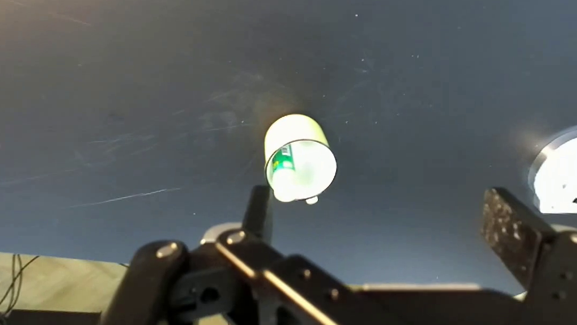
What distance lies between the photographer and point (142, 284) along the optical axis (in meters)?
0.10

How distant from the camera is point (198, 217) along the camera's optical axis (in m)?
0.64

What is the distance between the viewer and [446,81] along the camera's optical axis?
55.5cm

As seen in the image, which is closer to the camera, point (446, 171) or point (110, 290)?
point (446, 171)

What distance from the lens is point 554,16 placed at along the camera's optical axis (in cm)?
51.9

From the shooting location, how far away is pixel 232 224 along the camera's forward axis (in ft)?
2.16

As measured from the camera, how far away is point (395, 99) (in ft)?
1.85

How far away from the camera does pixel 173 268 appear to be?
102 mm

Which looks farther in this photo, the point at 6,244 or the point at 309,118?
the point at 6,244

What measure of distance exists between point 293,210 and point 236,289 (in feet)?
1.79

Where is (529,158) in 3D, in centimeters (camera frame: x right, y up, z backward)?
(41.1, 0.7, -65.1)

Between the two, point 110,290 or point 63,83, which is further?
point 110,290

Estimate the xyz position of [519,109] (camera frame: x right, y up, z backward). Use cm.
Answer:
(36.0, 8.3, -59.5)

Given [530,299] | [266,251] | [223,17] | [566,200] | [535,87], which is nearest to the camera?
[530,299]

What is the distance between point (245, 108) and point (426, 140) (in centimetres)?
28.7

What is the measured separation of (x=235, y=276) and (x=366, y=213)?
594 millimetres

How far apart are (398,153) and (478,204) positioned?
0.681 feet

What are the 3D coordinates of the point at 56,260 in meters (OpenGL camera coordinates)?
(-0.929, -0.392, -1.623)

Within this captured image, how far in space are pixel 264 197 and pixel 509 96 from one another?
1.862ft

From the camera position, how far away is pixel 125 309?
0.288 feet

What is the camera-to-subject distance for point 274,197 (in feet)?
2.10

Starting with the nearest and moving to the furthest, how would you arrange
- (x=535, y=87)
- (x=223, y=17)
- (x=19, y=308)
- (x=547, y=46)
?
(x=223, y=17), (x=547, y=46), (x=535, y=87), (x=19, y=308)

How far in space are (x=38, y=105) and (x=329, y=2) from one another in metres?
0.39
